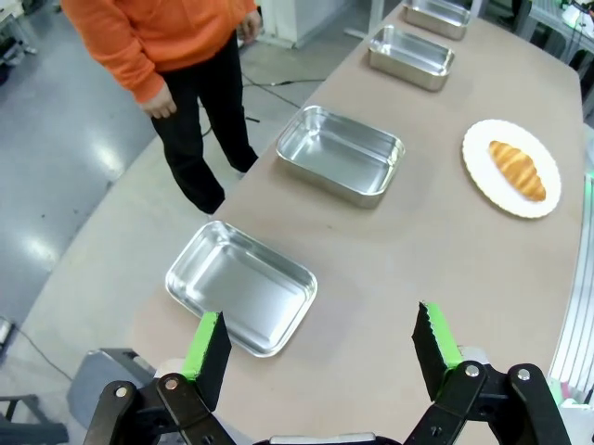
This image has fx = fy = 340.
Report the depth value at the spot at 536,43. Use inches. Around 66.1in
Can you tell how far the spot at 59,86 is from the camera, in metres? Around 2.193m
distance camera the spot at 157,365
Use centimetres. Around 42.7cm
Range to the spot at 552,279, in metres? Around 0.449m
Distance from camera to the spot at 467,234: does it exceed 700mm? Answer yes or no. No
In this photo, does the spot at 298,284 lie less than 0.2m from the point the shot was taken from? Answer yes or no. No
